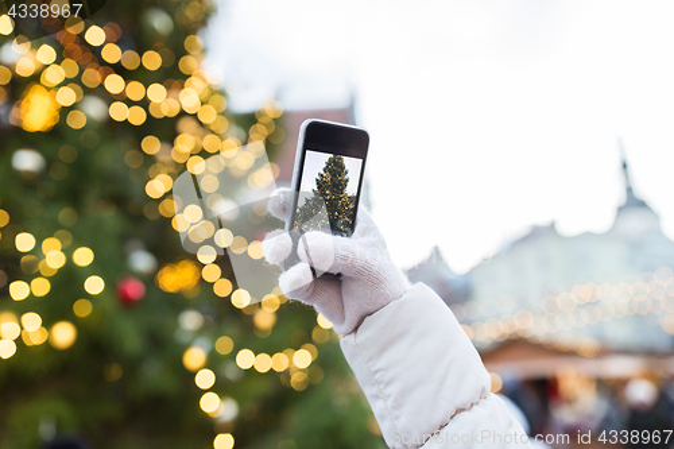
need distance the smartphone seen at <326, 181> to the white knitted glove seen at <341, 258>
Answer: About 0.069m
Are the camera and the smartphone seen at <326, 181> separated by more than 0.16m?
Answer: Yes
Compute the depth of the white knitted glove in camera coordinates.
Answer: About 0.299m
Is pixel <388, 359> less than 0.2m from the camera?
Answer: No
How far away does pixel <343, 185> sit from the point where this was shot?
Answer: About 0.346m
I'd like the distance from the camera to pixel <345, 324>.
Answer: About 0.335m
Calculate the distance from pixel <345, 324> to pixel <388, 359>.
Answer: About 0.040m
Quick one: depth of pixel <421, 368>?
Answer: About 0.315m
